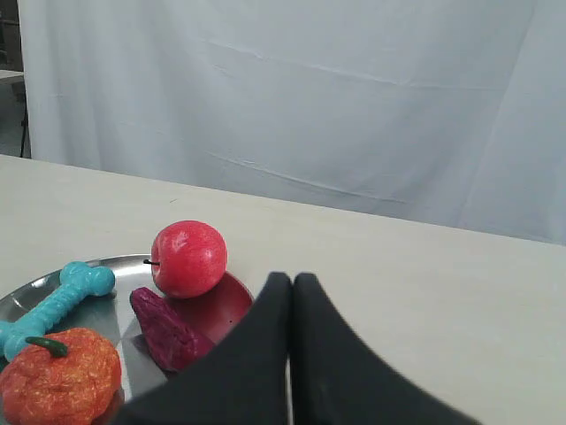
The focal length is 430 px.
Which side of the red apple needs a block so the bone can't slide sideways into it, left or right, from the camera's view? left
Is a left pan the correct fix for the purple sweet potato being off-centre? yes
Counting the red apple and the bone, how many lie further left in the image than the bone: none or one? none
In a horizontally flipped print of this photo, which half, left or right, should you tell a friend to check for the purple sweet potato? right
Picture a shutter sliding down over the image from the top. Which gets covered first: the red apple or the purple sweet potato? the red apple
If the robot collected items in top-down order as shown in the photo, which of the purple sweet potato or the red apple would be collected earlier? the red apple
